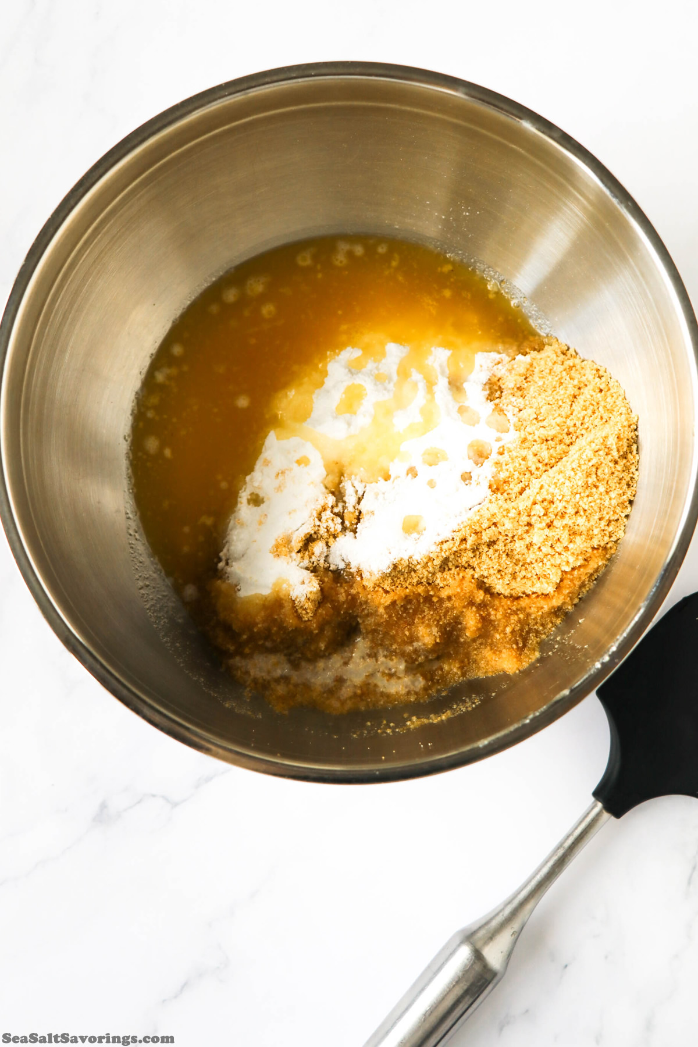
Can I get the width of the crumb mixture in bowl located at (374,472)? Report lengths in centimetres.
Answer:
17 centimetres
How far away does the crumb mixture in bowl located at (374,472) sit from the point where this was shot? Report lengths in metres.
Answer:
0.32 metres
